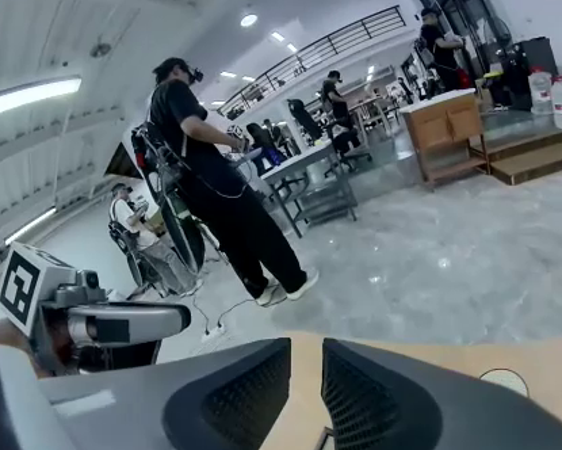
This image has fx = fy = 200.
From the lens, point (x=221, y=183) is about 1.11 m away.
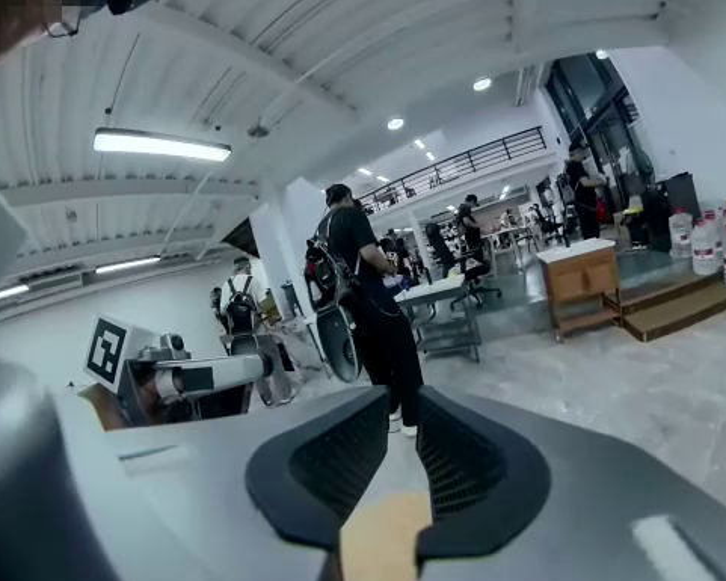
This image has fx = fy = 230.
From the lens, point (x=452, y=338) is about 2.27 m away.
